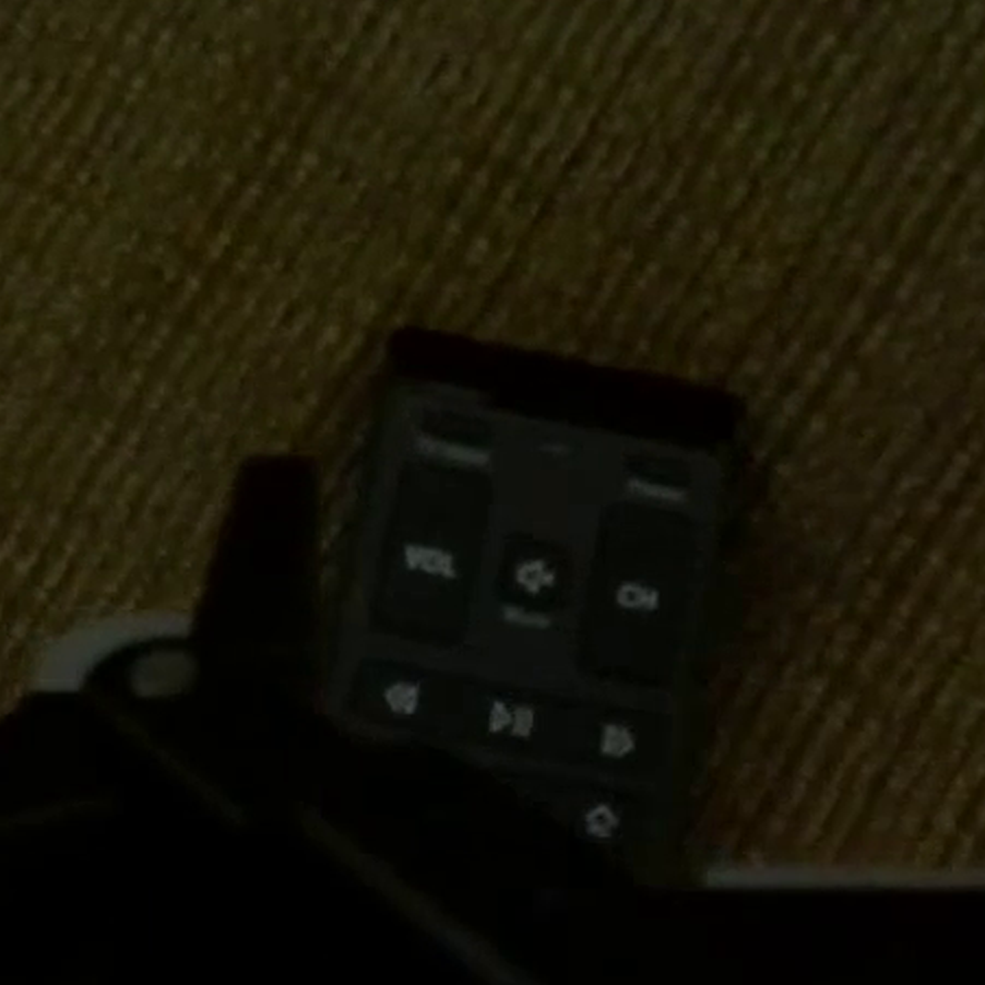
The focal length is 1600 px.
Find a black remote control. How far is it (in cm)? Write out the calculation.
Position in the image: (529, 616)
Opposite edges: (349, 564), (713, 635)
Size in pixels = sqrt((713 - 349)^2 + (635 - 564)^2) = 371 px
Real size ≈ 4.4 cm
Depth = focal length * real size / size in pixels = 1600 * 4.4 / 371 = 19.0 cm
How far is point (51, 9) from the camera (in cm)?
21.1
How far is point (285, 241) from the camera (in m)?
0.207
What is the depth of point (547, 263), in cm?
20.5
